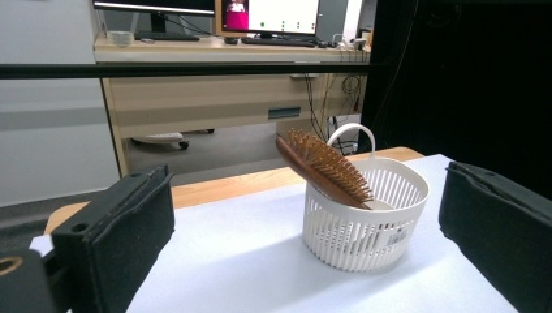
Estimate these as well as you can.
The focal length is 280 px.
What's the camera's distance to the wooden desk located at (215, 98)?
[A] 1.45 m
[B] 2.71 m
A
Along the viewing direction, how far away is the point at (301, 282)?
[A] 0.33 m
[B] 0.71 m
A
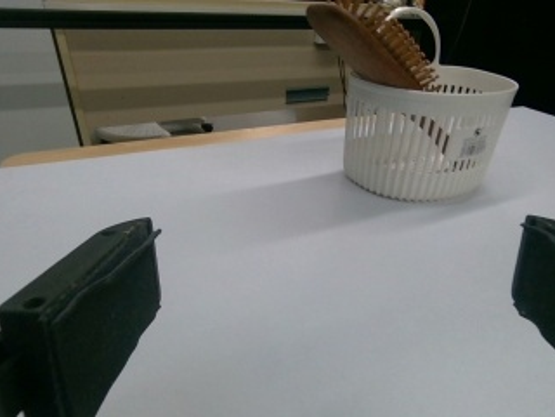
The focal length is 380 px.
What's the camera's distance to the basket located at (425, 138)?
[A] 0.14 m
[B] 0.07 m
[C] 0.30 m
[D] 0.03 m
C
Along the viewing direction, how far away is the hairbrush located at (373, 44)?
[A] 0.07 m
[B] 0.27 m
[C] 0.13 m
B
